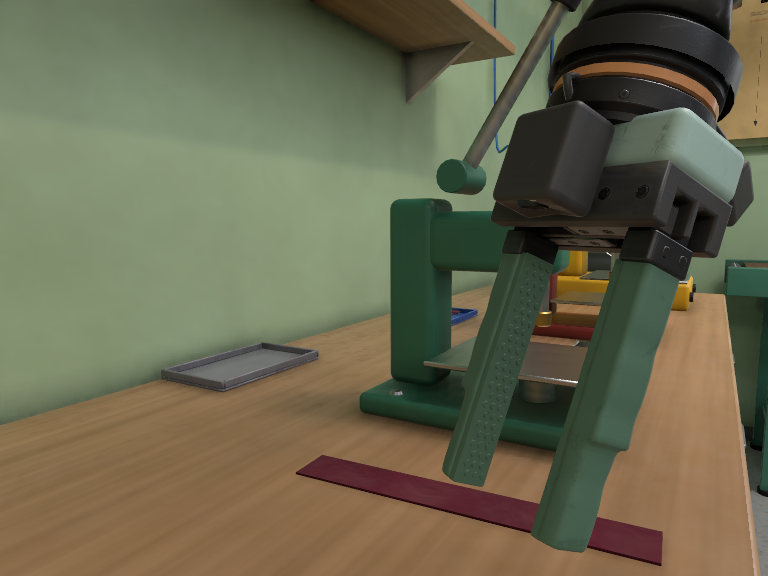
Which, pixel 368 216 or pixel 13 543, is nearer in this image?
pixel 13 543

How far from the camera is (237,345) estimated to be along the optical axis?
2.983 ft

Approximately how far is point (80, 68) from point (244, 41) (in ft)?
0.965

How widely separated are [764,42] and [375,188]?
7.463ft

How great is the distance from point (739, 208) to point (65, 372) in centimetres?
70.0

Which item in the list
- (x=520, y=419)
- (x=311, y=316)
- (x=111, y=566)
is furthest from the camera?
(x=311, y=316)

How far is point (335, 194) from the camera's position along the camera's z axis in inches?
44.06

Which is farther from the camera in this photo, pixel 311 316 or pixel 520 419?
pixel 311 316

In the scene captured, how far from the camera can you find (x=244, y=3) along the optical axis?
88.0 centimetres

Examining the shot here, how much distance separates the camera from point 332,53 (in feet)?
3.557

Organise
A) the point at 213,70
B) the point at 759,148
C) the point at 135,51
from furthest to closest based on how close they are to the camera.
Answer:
the point at 759,148, the point at 213,70, the point at 135,51

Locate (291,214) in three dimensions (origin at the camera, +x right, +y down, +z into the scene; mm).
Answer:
(-168, -134, 1006)

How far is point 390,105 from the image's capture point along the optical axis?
128.5 centimetres

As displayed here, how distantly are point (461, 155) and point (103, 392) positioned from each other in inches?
48.57

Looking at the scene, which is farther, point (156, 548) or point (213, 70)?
point (213, 70)

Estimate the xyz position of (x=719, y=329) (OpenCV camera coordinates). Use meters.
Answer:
(0.662, 0.082, 1.091)

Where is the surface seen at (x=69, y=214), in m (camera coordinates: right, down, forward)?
(-0.376, -0.088, 0.661)

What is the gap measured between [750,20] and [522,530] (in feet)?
9.662

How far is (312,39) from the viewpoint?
40.54 inches

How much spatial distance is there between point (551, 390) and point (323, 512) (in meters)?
0.281

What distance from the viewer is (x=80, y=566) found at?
0.347 meters

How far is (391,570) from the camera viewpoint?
1.121ft

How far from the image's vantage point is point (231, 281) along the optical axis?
89.0 centimetres
